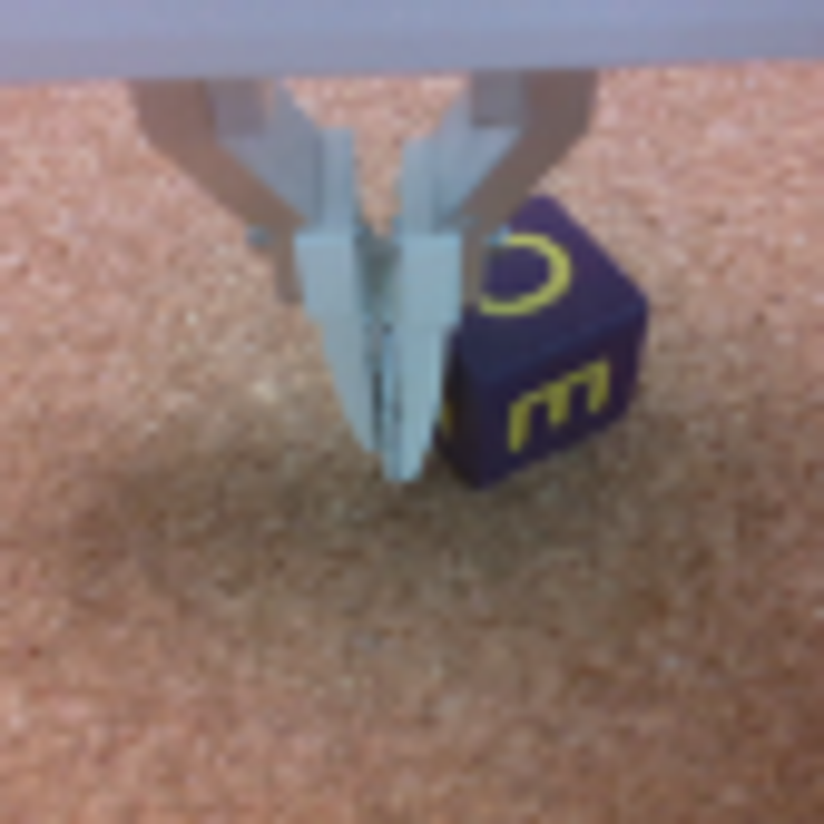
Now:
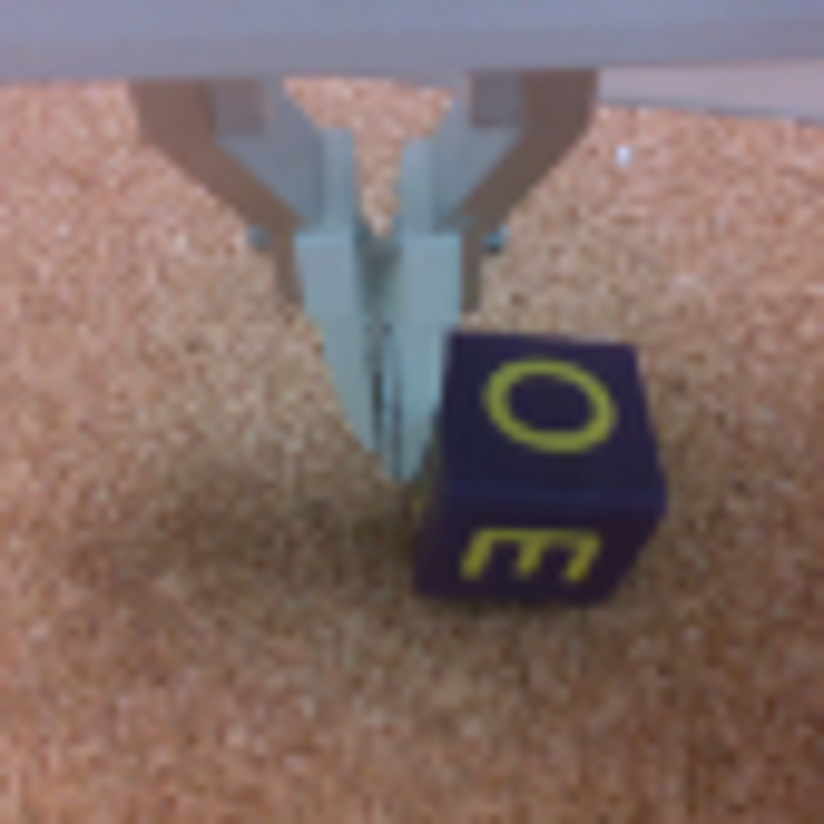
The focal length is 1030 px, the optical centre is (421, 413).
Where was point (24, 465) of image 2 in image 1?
[119, 297]
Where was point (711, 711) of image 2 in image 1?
[761, 478]
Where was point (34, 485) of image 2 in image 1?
[130, 313]
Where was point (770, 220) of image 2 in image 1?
[794, 80]
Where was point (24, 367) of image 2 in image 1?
[108, 216]
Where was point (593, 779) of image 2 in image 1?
[661, 534]
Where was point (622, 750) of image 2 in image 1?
[685, 511]
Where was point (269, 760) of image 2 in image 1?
[371, 527]
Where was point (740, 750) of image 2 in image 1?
[789, 507]
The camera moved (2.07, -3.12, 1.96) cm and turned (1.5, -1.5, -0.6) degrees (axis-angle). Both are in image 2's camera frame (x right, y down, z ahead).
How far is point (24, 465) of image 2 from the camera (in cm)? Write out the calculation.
Match in image 1: (119, 297)
Lens distortion: small
Corrected for the turn = (119, 297) rotated by (-1.5, 1.5, 0.6) degrees = (150, 322)
Parallax in y = 322 - 465 = -143 px
Pixels from centre = 322 - 413 = -91 px
Depth = (focal length × move down - pixels from centre × move ahead) / parallax = (1030 × (-3.12) - (-91) × 1.96) / (-143) = (-3213.6 - (-178.36)) / (-143) = -3035.24 / (-143) = 21.2 cm
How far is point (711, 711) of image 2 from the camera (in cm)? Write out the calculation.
Match in image 1: (761, 478)
Lens distortion: small
Corrected for the turn = (761, 478) rotated by (-1.5, 1.5, 0.6) degrees = (791, 510)
Parallax in y = 510 - 711 = -201 px
Pixels from centre = 510 - 413 = 97 px
Depth = (focal length × move down - pixels from centre × move ahead) / parallax = (1030 × (-3.12) - 97 × 1.96) / (-201) = (-3213.6 - 190.12) / (-201) = -3403.72 / (-201) = 16.9 cm
